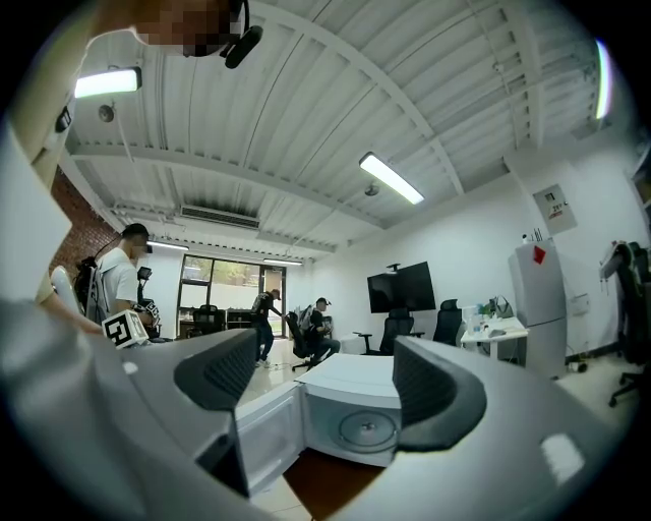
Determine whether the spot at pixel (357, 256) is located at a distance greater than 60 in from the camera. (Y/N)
Y.
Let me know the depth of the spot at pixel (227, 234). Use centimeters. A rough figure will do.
~313 cm.
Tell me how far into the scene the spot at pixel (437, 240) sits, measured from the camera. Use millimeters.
~2397 mm.
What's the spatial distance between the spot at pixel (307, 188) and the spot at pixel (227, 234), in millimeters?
~2135 mm.
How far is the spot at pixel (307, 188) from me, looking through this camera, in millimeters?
~2462 mm.
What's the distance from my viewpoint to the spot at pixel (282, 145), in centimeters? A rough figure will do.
~171 cm.
